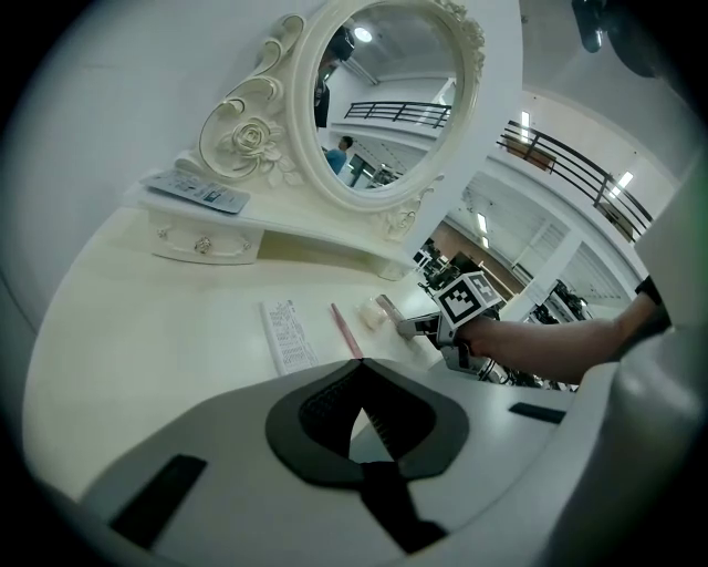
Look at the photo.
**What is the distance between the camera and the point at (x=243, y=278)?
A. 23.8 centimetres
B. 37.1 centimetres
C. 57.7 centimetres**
A

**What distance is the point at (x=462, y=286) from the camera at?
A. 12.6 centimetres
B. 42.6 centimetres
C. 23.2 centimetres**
C

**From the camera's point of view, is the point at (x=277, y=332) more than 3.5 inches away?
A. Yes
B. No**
A

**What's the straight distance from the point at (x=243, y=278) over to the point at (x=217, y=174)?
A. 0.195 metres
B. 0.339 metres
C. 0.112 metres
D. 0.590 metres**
A

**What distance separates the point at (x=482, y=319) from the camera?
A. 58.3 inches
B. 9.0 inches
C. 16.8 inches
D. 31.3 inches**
B

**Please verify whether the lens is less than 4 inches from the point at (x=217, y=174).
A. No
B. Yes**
A

